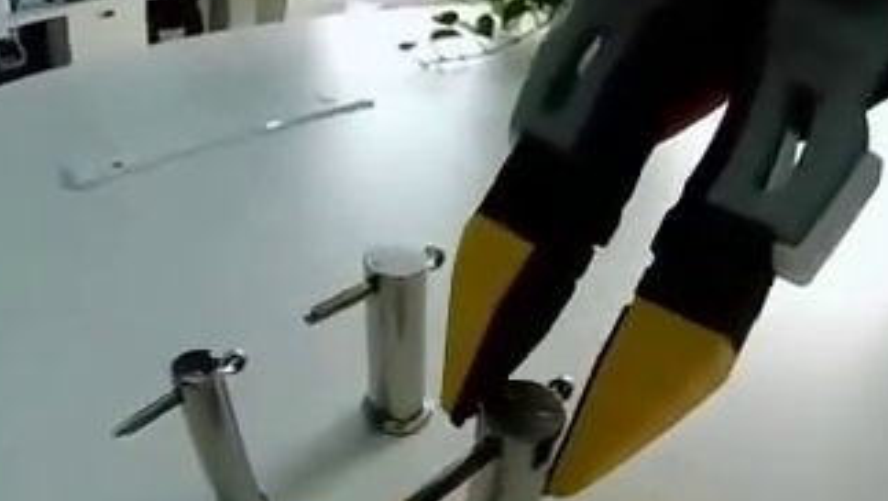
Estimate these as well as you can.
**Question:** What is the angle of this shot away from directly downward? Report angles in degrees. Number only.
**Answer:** 60

